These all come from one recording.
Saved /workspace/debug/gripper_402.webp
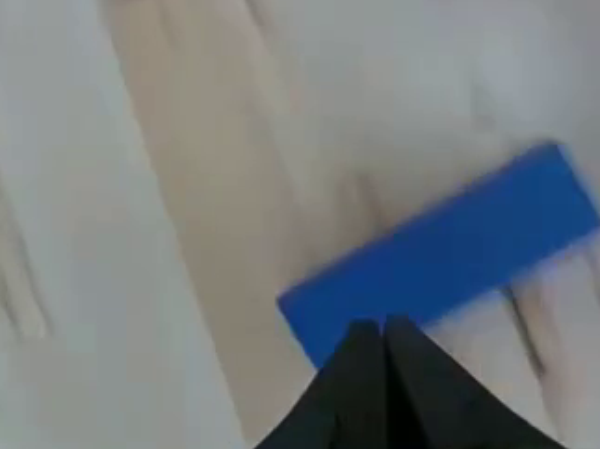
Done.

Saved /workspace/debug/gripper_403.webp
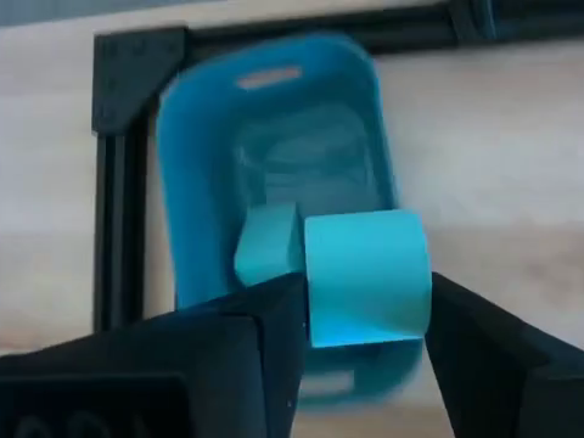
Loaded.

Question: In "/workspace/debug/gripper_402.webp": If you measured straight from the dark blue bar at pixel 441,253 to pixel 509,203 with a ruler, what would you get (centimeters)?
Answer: roughly 2.0 centimeters

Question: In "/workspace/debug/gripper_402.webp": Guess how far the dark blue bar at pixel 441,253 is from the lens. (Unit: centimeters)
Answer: 13.9 centimeters, roughly.

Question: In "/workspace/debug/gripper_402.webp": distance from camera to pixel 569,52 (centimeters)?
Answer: Approximately 14.5 centimeters.

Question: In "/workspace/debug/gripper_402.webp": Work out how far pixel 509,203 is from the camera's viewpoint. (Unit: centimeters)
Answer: About 13.9 centimeters from the camera.

